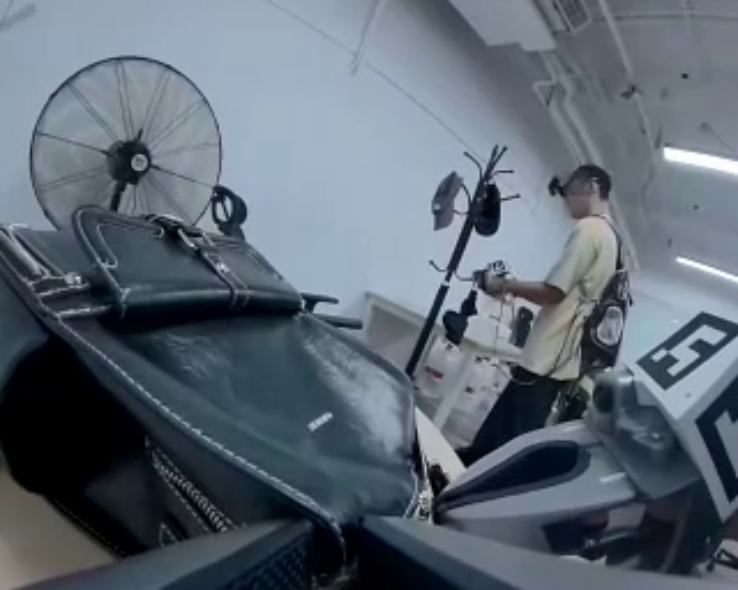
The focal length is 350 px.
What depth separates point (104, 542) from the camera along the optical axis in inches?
4.65

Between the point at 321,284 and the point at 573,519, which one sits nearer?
the point at 573,519

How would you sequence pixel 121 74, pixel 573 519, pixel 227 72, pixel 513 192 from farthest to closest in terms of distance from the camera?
pixel 513 192
pixel 227 72
pixel 121 74
pixel 573 519

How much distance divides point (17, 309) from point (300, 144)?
1929 mm

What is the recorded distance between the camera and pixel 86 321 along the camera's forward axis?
118 millimetres

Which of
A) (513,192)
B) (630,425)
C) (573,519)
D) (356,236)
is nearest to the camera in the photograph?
(573,519)

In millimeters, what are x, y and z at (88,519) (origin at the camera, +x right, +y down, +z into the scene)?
(-143, 110, 120)

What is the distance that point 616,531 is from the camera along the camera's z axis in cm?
13.3

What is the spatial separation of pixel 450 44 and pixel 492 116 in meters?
0.69

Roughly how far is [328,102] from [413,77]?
70.7 cm

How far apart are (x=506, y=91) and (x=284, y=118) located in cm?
205.8

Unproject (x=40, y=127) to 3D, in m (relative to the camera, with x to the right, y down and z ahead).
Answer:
(-1.022, -0.593, 0.814)

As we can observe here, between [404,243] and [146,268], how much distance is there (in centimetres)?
239.1

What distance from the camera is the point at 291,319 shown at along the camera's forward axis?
0.29 metres

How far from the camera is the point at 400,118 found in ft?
7.24

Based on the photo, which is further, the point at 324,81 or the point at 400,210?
the point at 400,210

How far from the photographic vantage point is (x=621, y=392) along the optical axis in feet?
0.55

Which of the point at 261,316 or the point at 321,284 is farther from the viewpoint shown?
the point at 321,284

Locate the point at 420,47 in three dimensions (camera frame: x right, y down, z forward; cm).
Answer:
(36.8, -167.3, 216.6)

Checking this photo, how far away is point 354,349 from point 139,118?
1.32 m

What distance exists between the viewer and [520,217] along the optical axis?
10.853 ft

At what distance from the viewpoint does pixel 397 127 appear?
7.267ft

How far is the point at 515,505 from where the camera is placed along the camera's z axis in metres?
0.15
